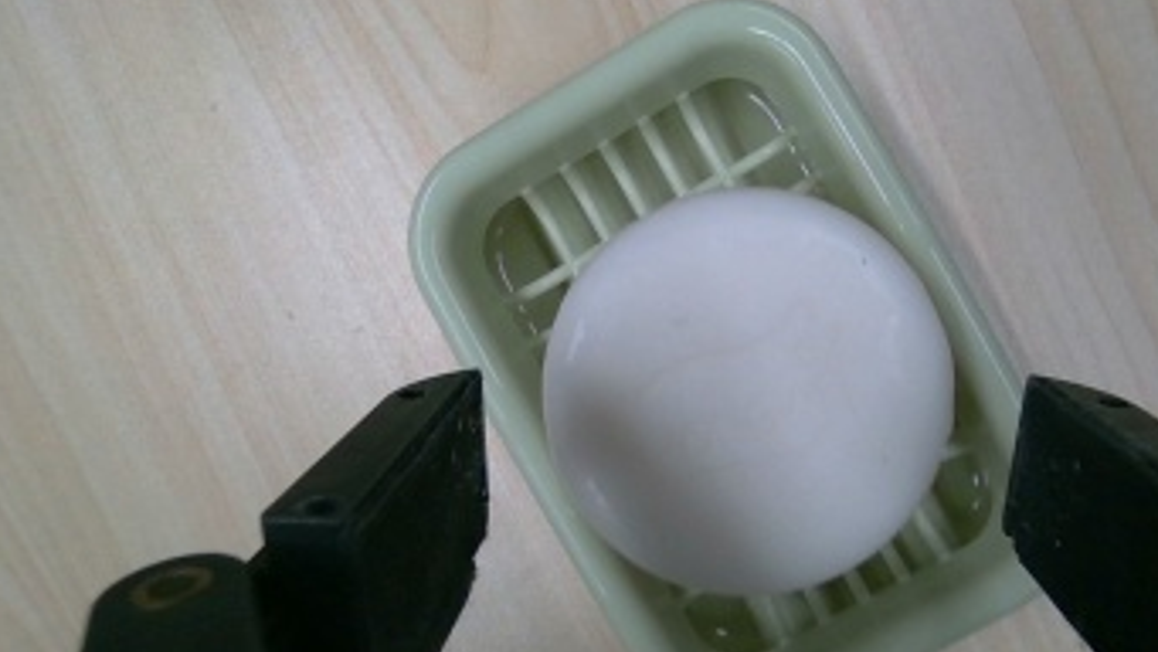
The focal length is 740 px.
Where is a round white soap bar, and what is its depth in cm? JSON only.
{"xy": [745, 388], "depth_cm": 11.1}
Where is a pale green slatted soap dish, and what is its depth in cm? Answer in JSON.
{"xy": [466, 208], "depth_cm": 13.6}
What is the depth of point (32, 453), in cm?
17.5
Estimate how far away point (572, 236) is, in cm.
15.0
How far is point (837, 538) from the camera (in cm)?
11.3
